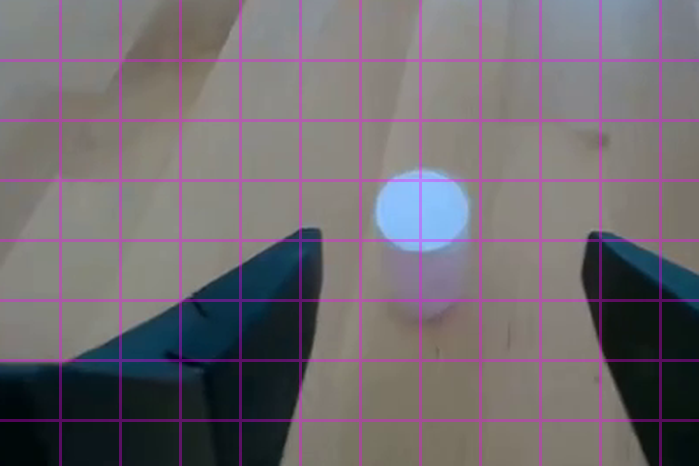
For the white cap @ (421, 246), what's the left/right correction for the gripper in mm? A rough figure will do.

left by 5 millimeters

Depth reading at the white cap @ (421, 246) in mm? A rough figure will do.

about 155 millimeters

